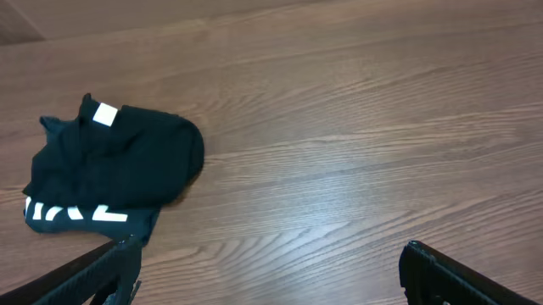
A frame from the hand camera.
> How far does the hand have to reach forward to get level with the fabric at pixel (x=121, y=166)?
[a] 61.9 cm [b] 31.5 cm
[b]
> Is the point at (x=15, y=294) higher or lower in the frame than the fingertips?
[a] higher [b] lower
[b]
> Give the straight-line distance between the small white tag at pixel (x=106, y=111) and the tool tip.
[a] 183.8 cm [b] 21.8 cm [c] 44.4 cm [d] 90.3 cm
[c]
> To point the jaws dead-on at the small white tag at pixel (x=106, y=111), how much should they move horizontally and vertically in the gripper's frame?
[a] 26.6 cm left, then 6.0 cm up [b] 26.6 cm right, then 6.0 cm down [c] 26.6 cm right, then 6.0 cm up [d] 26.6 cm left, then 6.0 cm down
[d]
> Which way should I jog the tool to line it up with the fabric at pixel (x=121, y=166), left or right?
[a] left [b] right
[a]
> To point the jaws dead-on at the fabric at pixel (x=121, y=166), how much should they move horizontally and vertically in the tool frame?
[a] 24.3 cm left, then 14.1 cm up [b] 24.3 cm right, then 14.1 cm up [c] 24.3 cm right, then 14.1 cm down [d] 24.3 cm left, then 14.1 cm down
[d]
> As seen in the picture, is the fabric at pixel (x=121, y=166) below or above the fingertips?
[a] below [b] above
[b]
